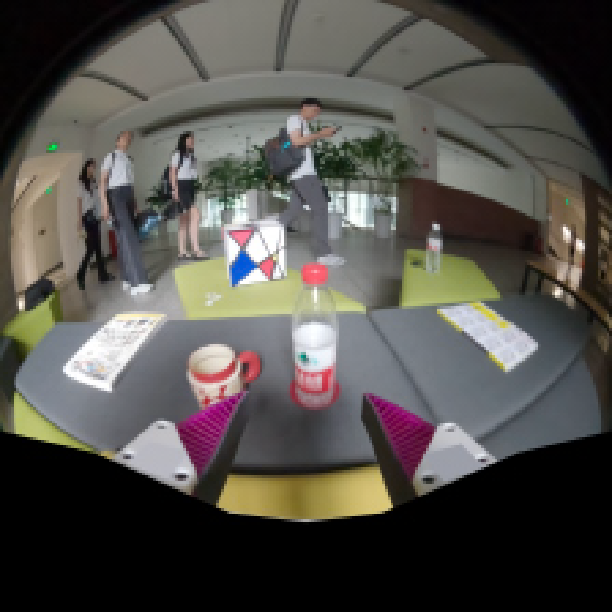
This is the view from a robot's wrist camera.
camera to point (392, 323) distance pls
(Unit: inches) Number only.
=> 24.2
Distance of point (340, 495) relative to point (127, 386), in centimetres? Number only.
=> 45.4
